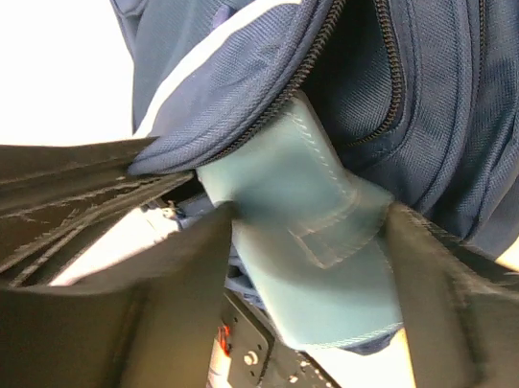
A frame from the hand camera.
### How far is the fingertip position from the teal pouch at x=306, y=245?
0.017 metres

